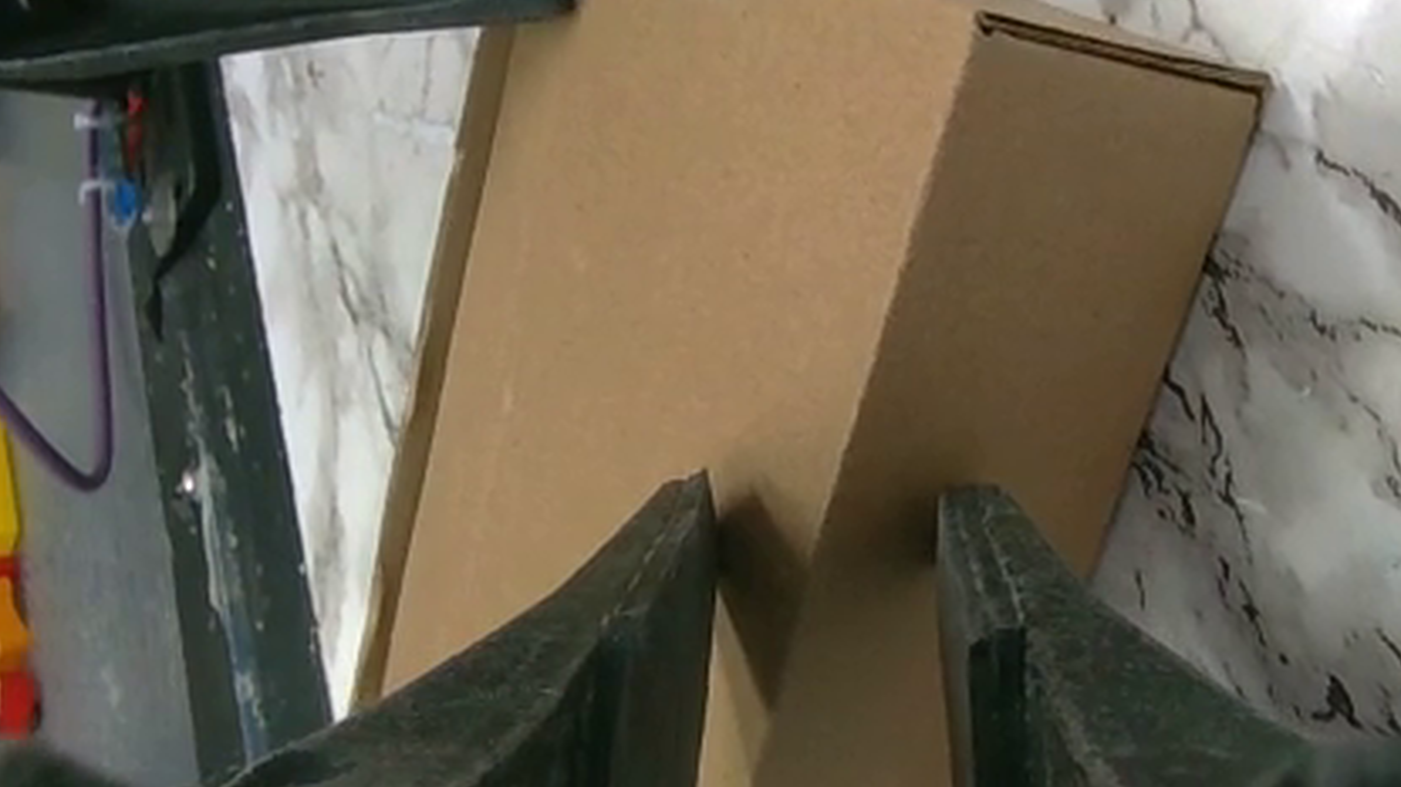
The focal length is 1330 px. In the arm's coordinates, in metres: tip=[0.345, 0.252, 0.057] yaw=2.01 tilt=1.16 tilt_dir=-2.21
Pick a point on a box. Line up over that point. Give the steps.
Box: pixel (828, 224)
Spot straight below the gripper: (830, 503)
Offset right in the image: about 0.012 m
Offset up in the image: about 0.030 m
Image right, in the arm's axes = (cos(yaw), sin(yaw)) = (cos(2.01), sin(2.01)) = (-0.425, 0.905)
Image up, in the arm's axes = (-sin(yaw), cos(yaw)) = (-0.905, -0.425)
Move = offset right * image right + offset up * image up = 0.012 * (-0.425, 0.905) + 0.030 * (-0.905, -0.425) = (-0.032, -0.002) m
Goal = tip + move = (0.345, 0.252) + (-0.032, -0.002) = (0.313, 0.250) m
Distance to move = sqrt((-0.032)^2 + (-0.002)^2) = 0.032 m
Lined up already (within 0.02 m)? 0.032 >= 0.02, so no
